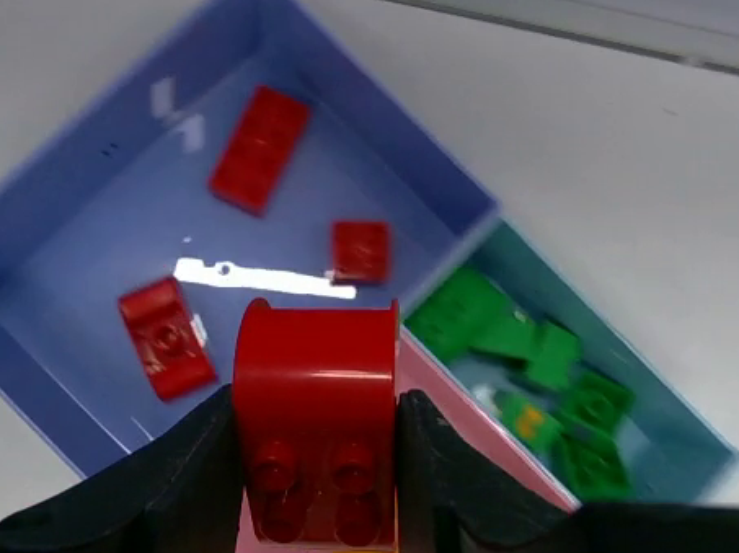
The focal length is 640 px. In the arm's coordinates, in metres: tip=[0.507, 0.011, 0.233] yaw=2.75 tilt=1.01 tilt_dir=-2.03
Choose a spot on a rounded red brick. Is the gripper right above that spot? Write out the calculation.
Rounded red brick: at (314, 369)
Where the gripper would land: (315, 402)
Error right in the picture ≈ -0.003 m
Error up in the picture ≈ 0.006 m
Picture right, in the arm's axes = (cos(yaw), sin(yaw)) = (cos(2.75), sin(2.75)) = (-0.924, 0.382)
Picture up, in the arm's axes = (-sin(yaw), cos(yaw)) = (-0.382, -0.924)
Move = error right · picture right + error up · picture up = -0.003 · (-0.924, 0.382) + 0.006 · (-0.382, -0.924) = (0.000, -0.007) m
New position = tip + move = (0.507, 0.011) + (0.000, -0.007) = (0.507, 0.004) m
Distance to move = √(0.000² + (-0.007)²) = 0.007 m
Lined up (within 0.02 m)? 0.007 < 0.02, so yes
